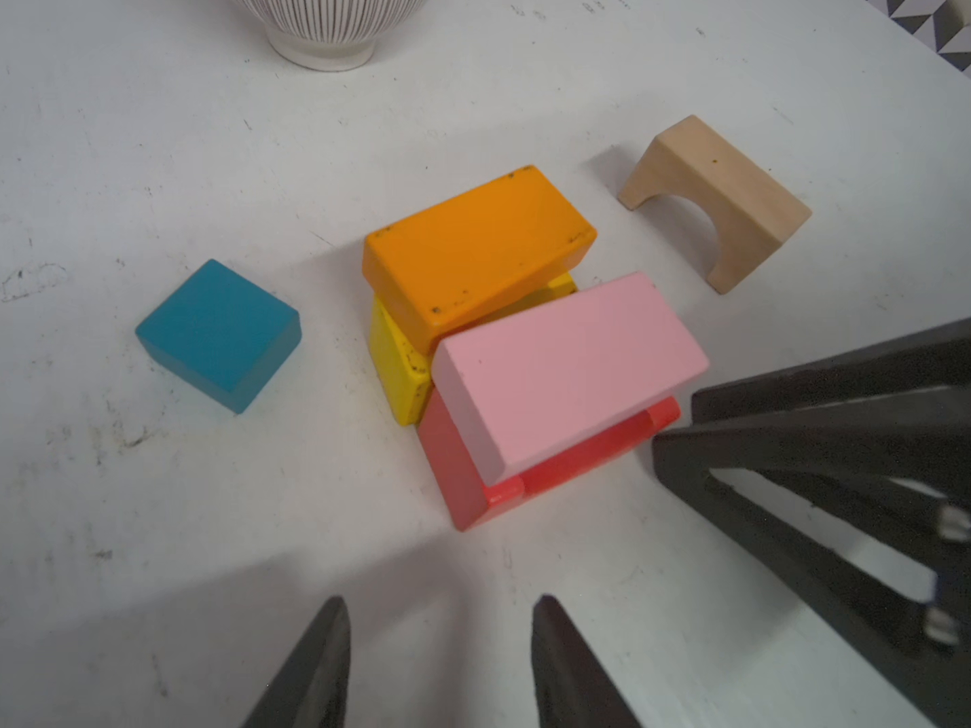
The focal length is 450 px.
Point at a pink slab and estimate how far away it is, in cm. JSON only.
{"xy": [547, 375], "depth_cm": 10.1}
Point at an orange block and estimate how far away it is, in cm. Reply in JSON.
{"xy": [470, 254], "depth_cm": 11.5}
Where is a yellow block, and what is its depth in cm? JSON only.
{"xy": [402, 364], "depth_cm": 11.4}
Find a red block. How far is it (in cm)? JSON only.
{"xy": [474, 502], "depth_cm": 10.9}
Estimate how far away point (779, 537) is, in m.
0.11
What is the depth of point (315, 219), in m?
0.17
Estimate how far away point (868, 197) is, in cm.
24.4
